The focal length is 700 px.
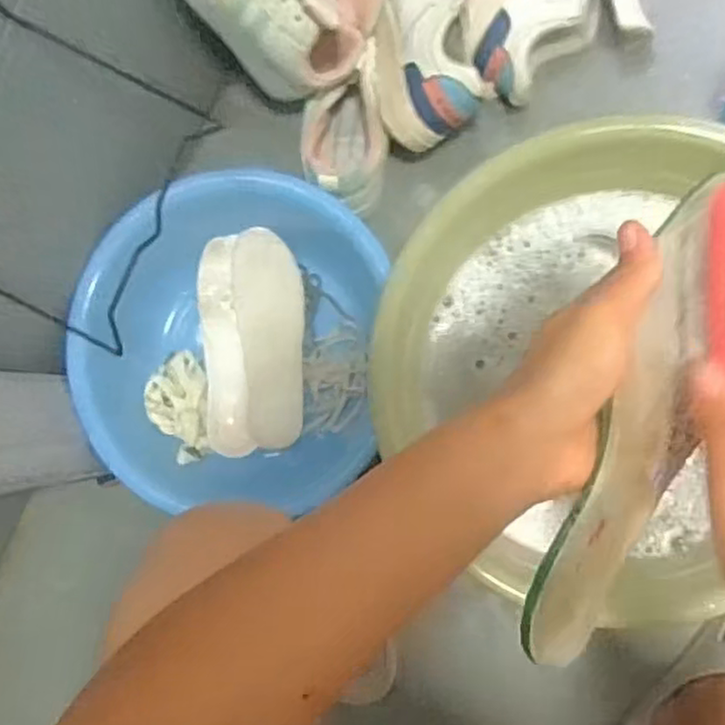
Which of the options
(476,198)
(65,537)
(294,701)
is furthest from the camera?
(65,537)

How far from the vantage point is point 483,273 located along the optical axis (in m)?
0.665

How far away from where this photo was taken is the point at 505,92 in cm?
72.3

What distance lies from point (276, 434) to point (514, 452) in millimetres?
477

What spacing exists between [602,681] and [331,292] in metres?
0.499

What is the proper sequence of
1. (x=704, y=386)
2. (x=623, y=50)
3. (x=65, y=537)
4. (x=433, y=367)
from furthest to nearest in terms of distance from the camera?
(x=65, y=537) > (x=623, y=50) > (x=433, y=367) > (x=704, y=386)

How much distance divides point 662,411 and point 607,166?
322 mm

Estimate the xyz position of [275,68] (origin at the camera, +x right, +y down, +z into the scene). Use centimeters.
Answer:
(-7.8, -25.9, 67.6)

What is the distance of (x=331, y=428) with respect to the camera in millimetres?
738

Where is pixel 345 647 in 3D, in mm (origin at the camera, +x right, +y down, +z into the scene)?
(-7, 114, 266)

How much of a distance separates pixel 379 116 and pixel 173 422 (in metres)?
0.367

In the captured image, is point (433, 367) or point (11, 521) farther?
point (11, 521)

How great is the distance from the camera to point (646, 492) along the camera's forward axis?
335mm

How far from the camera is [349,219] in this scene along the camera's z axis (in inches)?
27.10

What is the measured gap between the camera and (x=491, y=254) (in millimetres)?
664

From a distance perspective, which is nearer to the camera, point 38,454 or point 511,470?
point 511,470

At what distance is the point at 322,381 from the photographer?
742 millimetres

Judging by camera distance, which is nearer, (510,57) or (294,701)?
(294,701)

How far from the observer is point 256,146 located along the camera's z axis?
789 millimetres

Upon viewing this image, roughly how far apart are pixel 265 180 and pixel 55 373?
0.273 m

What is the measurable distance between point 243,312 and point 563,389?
1.672 feet

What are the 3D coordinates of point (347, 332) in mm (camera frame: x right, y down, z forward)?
(-15, -26, 750)

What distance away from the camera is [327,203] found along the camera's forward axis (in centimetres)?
69.0
